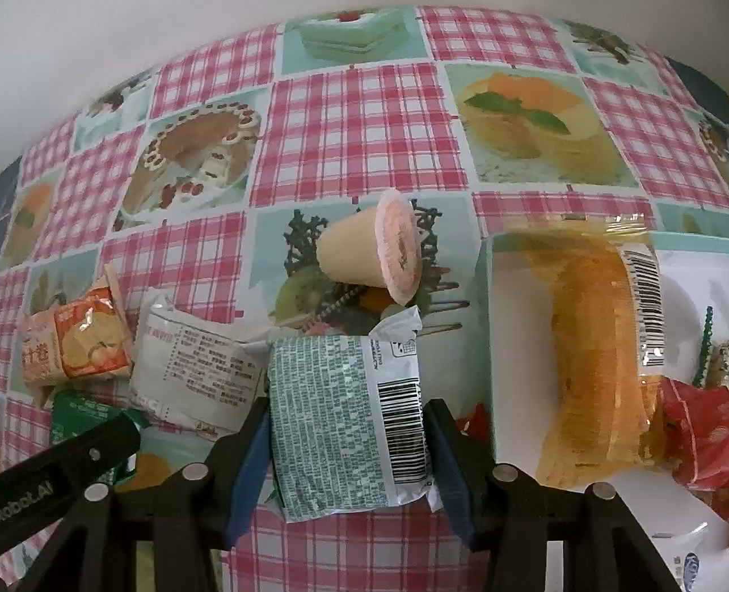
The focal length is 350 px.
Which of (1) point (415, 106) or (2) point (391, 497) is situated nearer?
(2) point (391, 497)

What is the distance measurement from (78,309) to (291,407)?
143mm

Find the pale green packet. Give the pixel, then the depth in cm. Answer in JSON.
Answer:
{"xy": [346, 419], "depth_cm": 10.1}

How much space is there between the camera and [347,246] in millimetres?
136

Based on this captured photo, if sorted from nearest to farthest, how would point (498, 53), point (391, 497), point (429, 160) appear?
point (391, 497), point (429, 160), point (498, 53)

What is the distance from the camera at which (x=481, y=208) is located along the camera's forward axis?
17.1cm

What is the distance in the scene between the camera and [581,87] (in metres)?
0.198

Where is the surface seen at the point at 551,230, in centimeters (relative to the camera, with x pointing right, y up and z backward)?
(7.4, 2.7, -12.3)

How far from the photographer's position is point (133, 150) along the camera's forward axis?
233mm

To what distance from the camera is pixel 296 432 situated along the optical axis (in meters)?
0.100

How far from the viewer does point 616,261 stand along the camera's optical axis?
3.90 inches

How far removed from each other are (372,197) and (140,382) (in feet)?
0.495

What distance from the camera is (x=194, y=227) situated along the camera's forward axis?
0.190 metres

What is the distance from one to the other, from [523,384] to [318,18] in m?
0.319

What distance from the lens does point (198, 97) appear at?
237 millimetres

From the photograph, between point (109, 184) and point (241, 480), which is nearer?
point (241, 480)

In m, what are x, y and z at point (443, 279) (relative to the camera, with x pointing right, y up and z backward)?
(0.037, 0.008, -0.160)

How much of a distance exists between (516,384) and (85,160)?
0.395 metres
